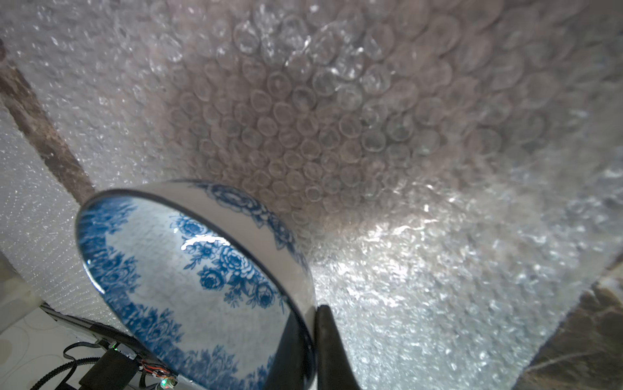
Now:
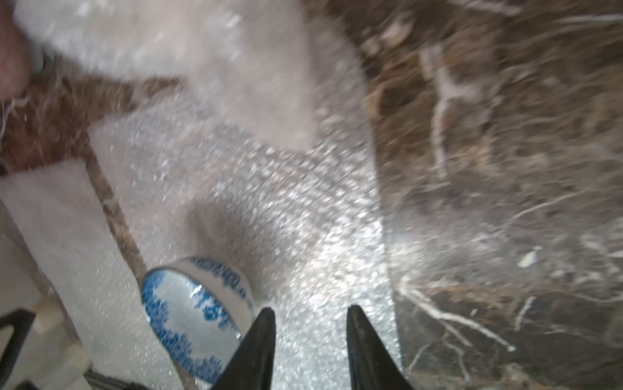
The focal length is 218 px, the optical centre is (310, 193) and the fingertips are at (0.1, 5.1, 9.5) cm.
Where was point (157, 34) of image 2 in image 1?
out of view
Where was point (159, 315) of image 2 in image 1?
[120, 280]
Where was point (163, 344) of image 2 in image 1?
[135, 322]
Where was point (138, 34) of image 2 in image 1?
out of view
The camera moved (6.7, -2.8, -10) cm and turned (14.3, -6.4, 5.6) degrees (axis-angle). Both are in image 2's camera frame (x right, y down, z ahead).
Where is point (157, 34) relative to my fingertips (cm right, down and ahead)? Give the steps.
In image 1: out of view, so can't triangulate
Estimated depth: about 9.2 cm
Right of the camera: about -6.5 cm
Down from the camera: about -6.3 cm
From the fingertips = (right, down, depth) - fingertips = (-6.5, -6.3, 9.2) - (0.1, 5.1, 9.5) = (-6.6, -11.4, -0.3) cm
Would the fingertips close on that exact spot? no
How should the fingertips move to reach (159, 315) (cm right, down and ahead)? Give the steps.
In image 1: (120, 280)
Lens distortion: small, but non-square pixels can throw off triangulation
Estimated depth: about 21.0 cm
Right of the camera: about -14.6 cm
Down from the camera: about 10.9 cm
From the fingertips = (right, down, depth) - fingertips = (-14.6, 10.9, 21.0) - (0.1, 5.1, 9.5) = (-14.7, 5.8, 11.5) cm
Would the fingertips close on that exact spot? no
